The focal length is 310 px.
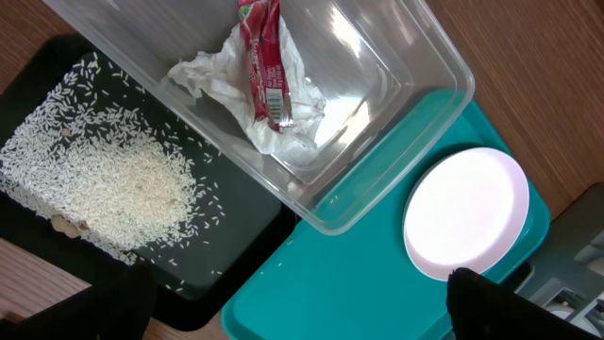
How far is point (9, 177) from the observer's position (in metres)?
0.292

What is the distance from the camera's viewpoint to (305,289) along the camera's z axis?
0.397 m

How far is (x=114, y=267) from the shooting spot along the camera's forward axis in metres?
0.334

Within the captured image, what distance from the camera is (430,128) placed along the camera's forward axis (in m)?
0.266

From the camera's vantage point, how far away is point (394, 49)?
31.8cm

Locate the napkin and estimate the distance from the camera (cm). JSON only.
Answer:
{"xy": [223, 77], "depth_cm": 26.6}

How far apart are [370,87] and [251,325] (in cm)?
32.8

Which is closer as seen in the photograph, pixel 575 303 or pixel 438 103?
pixel 438 103

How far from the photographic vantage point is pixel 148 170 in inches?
12.43

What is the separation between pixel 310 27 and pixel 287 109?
9.1 centimetres

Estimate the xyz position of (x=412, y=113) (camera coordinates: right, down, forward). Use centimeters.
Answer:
(12.2, -6.4, 34.3)

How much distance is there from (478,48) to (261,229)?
33.5 centimetres

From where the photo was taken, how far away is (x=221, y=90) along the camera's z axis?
10.21 inches

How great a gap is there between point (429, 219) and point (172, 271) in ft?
1.075

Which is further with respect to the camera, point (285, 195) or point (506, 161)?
point (506, 161)

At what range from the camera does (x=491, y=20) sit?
0.356 metres

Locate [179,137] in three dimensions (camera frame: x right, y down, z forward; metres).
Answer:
(-0.128, -0.035, 0.315)

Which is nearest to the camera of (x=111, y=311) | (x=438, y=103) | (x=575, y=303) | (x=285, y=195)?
(x=111, y=311)

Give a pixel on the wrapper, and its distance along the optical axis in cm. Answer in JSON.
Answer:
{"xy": [262, 66], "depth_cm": 26.8}
